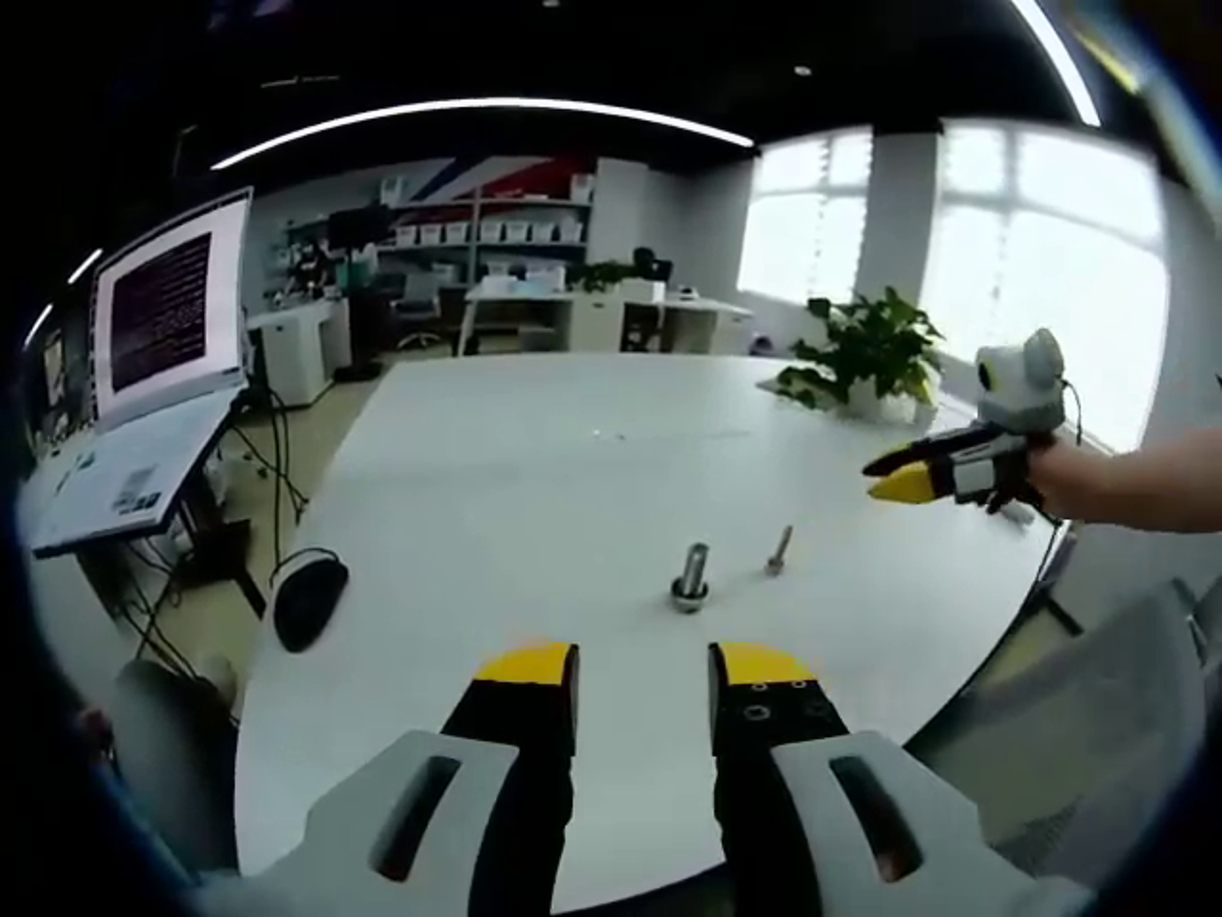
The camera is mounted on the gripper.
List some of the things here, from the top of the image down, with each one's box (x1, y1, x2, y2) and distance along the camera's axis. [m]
green potted plant: [569, 260, 634, 292], 3.243 m
gray mesh chair: [393, 271, 441, 350], 4.149 m
green potted plant: [775, 287, 941, 418], 0.840 m
white desk: [458, 290, 754, 355], 2.989 m
white cabinet: [558, 294, 624, 353], 2.990 m
black office chair: [621, 304, 661, 353], 3.902 m
white desk: [237, 353, 1048, 911], 0.494 m
metal bolt: [680, 543, 708, 598], 0.343 m

